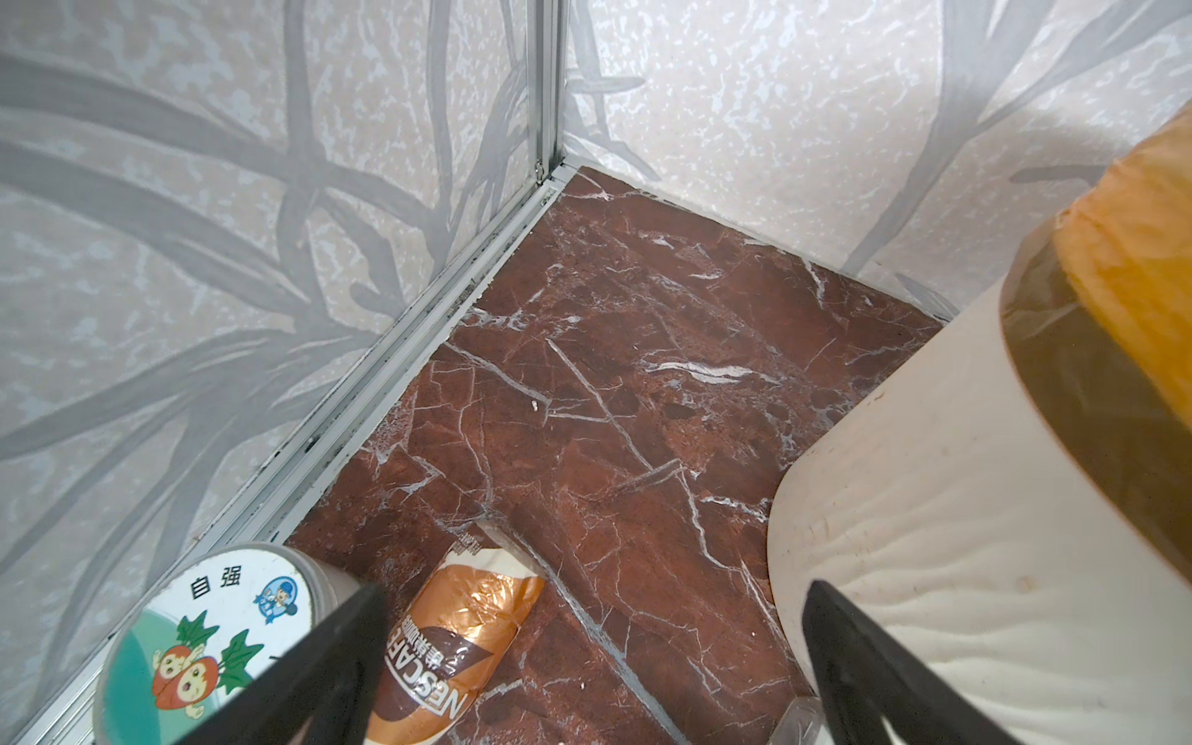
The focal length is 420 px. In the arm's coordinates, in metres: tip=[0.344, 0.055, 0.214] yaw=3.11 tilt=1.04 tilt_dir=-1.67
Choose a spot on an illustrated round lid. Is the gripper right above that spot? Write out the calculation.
Illustrated round lid: pixel (230, 614)
Where the gripper would land: (549, 644)
Offset right in the image ≈ -0.143 m
Offset up in the image ≈ 0.008 m
Image right, in the arm's axes = (cos(yaw), sin(yaw)) = (cos(3.11), sin(3.11)) = (-1.000, 0.032)
Image up, in the arm's axes = (-sin(yaw), cos(yaw)) = (-0.032, -1.000)
Move = offset right × image right + offset up × image up = -0.143 × (-1.000, 0.032) + 0.008 × (-0.032, -1.000) = (0.143, -0.013) m
New position = tip + move = (0.344, 0.055) + (0.143, -0.013) = (0.487, 0.042) m
Length of the move = √(0.143² + (-0.013)²) = 0.144 m
Lined up (within 0.02 m)? 0.144 ≥ 0.02, so no
